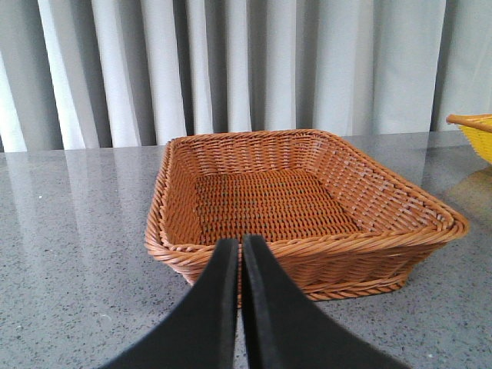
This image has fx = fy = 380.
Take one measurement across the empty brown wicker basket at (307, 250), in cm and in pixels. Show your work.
Physical span ≈ 25.1 cm
Edges: (153, 194), (465, 234)
Span in the image = √((465 - 153)² + (234 - 194)²) = 315 px
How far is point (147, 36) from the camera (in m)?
0.69
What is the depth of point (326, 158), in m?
0.53
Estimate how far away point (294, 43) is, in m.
0.71
